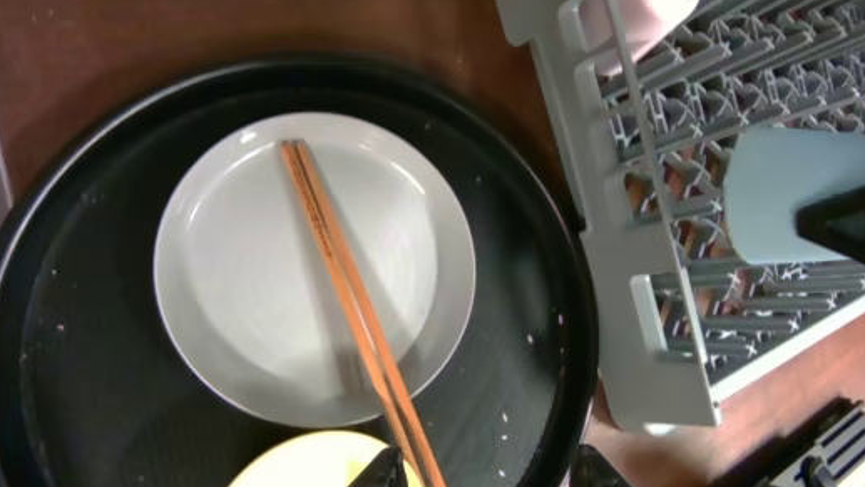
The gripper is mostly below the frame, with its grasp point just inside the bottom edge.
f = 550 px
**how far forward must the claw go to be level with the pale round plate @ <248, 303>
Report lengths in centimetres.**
roughly 20.9 cm

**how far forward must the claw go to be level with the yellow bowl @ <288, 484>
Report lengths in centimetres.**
roughly 15.4 cm

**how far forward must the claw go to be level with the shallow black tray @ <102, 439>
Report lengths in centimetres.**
roughly 14.7 cm

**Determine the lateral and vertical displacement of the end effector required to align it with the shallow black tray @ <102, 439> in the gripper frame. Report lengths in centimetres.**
left by 20.6 cm, down by 12.7 cm

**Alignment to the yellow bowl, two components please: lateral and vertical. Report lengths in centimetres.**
left by 11.6 cm, down by 16.6 cm

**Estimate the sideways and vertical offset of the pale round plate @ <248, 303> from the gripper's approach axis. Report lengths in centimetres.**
left by 14.4 cm, down by 7.9 cm

